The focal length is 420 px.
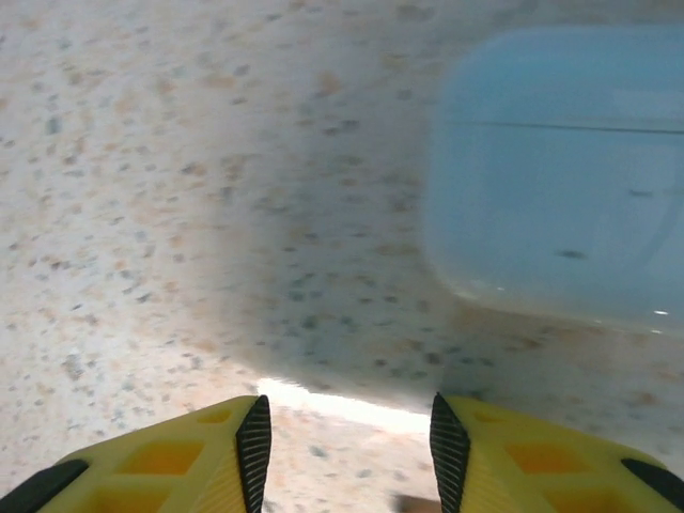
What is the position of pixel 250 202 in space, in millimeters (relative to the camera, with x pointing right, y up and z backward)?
(-21, 13, -96)

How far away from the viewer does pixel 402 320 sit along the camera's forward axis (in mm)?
92

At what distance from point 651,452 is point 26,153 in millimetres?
167

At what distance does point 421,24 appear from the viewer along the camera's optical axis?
77 millimetres

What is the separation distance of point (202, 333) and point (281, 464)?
4.1 cm

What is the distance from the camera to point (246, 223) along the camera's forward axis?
98 mm

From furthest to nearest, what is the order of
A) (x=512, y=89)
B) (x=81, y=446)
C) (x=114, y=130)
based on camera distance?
1. (x=81, y=446)
2. (x=114, y=130)
3. (x=512, y=89)

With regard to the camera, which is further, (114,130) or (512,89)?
(114,130)

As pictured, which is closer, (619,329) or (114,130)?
(619,329)

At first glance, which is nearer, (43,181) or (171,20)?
(171,20)

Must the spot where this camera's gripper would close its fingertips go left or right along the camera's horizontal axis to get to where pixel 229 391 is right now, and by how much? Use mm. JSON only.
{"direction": "left", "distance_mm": 32}

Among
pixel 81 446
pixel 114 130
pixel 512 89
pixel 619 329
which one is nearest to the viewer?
pixel 512 89

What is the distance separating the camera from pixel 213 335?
10.9cm

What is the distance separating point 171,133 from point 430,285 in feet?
0.229

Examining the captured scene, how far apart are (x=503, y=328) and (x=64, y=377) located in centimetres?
13.1

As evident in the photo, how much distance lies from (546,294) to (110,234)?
0.348ft

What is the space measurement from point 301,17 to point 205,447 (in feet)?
0.269

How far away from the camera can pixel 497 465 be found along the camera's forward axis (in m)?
0.060

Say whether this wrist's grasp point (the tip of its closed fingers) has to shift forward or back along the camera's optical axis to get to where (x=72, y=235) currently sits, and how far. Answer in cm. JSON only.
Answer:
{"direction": "forward", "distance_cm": 2.3}

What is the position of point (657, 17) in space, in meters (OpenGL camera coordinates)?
(0.050, 0.039, -0.067)

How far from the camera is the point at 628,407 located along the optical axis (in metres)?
0.081

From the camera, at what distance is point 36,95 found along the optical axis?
0.358ft

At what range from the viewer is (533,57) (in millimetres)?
57

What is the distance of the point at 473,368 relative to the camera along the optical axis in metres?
0.089

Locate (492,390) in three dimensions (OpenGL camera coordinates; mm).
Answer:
(32, -28, -89)

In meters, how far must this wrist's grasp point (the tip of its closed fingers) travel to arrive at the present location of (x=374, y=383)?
0.009

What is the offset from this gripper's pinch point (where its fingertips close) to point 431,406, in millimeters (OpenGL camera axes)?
(18, 2, -1)
